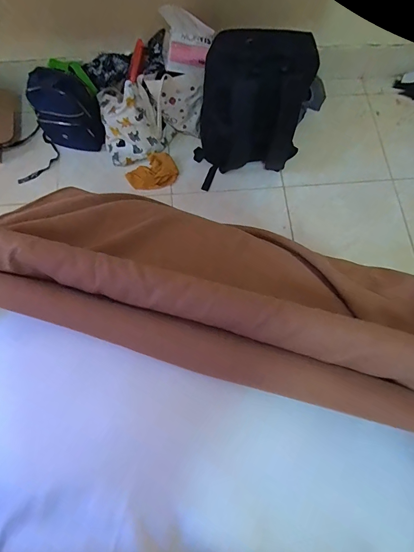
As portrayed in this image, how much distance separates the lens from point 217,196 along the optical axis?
1.16 metres

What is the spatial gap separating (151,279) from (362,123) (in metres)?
1.28

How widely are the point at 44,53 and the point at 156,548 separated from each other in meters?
1.46

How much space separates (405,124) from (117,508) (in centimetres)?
146.7

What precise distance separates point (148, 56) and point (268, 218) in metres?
0.67

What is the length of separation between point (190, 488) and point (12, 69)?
4.873 ft

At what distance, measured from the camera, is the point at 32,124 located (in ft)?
4.04

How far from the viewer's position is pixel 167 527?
0.23m

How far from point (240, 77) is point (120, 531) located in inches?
37.21

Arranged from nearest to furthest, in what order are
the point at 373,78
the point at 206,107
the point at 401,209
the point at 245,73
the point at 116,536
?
the point at 116,536 < the point at 245,73 < the point at 206,107 < the point at 401,209 < the point at 373,78

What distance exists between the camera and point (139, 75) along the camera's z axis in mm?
1026

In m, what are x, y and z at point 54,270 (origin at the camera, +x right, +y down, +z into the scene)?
(-0.121, -0.004, 0.267)

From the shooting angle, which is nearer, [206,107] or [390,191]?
[206,107]

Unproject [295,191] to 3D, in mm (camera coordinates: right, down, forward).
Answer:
(308, -293, 1167)

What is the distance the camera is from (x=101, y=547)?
9.09 inches

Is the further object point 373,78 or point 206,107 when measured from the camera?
point 373,78

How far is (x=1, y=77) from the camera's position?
1.22 m

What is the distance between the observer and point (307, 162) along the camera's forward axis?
1.19m

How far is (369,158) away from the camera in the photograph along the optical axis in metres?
1.20

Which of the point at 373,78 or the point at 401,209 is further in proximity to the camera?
the point at 373,78

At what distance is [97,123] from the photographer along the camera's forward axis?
3.564 feet

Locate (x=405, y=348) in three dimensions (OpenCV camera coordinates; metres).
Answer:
(0.142, 0.052, 0.241)

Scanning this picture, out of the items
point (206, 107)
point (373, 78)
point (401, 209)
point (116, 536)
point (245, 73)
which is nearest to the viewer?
point (116, 536)
